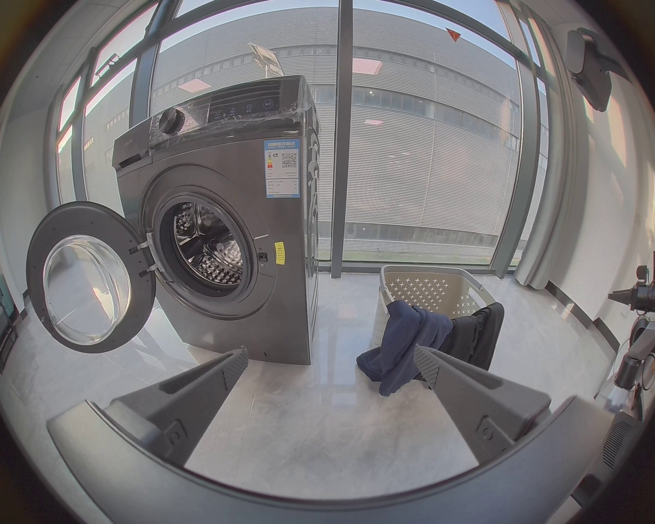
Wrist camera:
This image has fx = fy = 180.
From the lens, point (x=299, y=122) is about 26.3 centimeters away.
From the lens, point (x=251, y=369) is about 58.5 centimeters away.
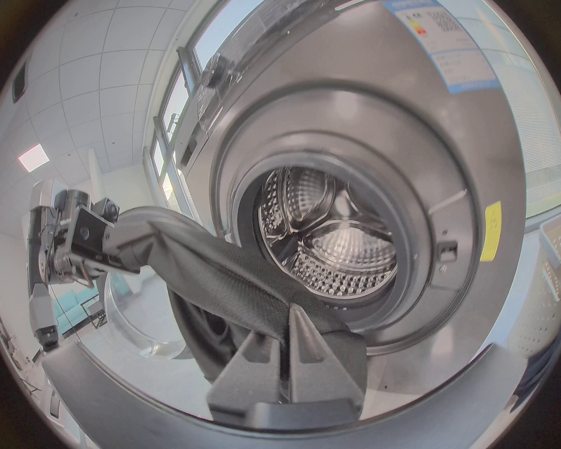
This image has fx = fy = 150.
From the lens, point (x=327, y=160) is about 14.5 centimeters away.
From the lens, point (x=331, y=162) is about 14.3 centimeters away.
